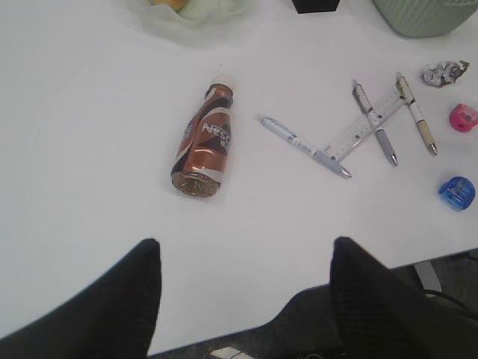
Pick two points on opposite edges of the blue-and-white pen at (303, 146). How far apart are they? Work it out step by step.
Physical size ≈ 14.9 cm
Edge pixels: (257, 115), (349, 177)
Size in the image = √((349 - 257)² + (177 - 115)²) = 111 px
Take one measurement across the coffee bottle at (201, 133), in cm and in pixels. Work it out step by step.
Physical size ≈ 5.4 cm
Edge pixels: (186, 128), (230, 142)
Size in the image = √((230 - 186)² + (142 - 128)²) = 46 px
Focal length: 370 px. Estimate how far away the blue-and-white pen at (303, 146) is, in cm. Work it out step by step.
Distance = focal length · physical size / size in the image = 370 · 14.9 / 111 = 49.7 cm
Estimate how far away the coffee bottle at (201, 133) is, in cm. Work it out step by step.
Distance = focal length · physical size / size in the image = 370 · 5.4 / 46 = 43.4 cm
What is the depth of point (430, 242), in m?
0.456
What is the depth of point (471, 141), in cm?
53.9
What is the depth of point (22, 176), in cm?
42.5
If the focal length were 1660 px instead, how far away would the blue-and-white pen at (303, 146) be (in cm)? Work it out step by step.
Distance = focal length · physical size / size in the image = 1660 · 14.9 / 111 = 222.8 cm
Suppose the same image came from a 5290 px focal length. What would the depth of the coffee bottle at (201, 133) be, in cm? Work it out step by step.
Distance = focal length · physical size / size in the image = 5290 · 5.4 / 46 = 621.0 cm
